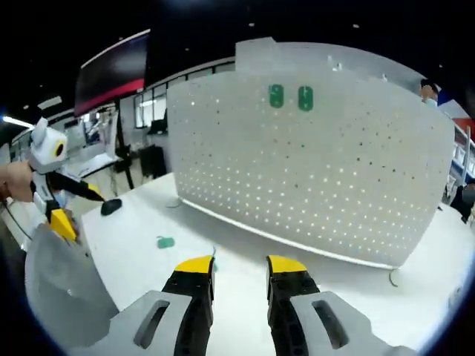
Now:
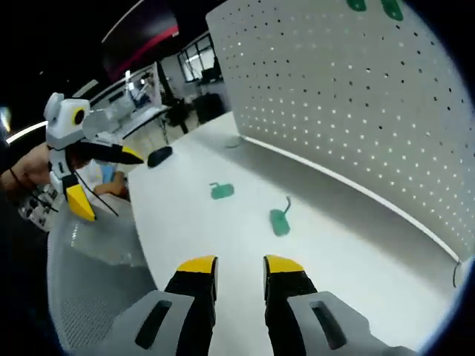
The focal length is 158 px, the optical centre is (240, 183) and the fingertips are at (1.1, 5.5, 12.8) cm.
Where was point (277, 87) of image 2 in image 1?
[210, 164]
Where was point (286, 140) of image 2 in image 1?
[214, 205]
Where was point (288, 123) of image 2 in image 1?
[216, 192]
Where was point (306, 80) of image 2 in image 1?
[233, 161]
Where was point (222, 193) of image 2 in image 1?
[165, 244]
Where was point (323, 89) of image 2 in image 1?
[247, 167]
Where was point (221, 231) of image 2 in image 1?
[167, 272]
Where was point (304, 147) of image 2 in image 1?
[229, 211]
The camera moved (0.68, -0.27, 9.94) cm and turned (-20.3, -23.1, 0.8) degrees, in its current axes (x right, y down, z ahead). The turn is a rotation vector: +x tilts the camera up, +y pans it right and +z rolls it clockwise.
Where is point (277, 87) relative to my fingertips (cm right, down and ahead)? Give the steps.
In image 1: (210, 164)
Lens distortion: too large to triangulate
Estimated depth ≈ 24.3 cm
Right of the camera ≈ 6.7 cm
Down from the camera ≈ -17.6 cm
From the fingertips = (right, down, depth) - fingertips = (6.7, -17.6, 24.3) - (1.1, 5.5, 12.8) = (5.6, -23.1, 11.5) cm
Would the fingertips close on that exact spot? no
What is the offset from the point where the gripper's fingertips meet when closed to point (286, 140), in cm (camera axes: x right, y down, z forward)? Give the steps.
In image 1: (214, 205)
Lens distortion: small
With the camera's turn undone = (214, 205) rotated by (20.3, 23.1, -0.8) degrees = (279, 147)
Shift in x = 279 - 286 = -7 px, too small to triangulate
Estimated depth ≈ 31.7 cm
Right of the camera ≈ 9.8 cm
Down from the camera ≈ -9.2 cm
From the fingertips = (right, down, depth) - fingertips = (9.8, -9.2, 31.7) - (1.1, 5.5, 12.8) = (8.7, -14.7, 18.9) cm
Would the fingertips close on that exact spot? no
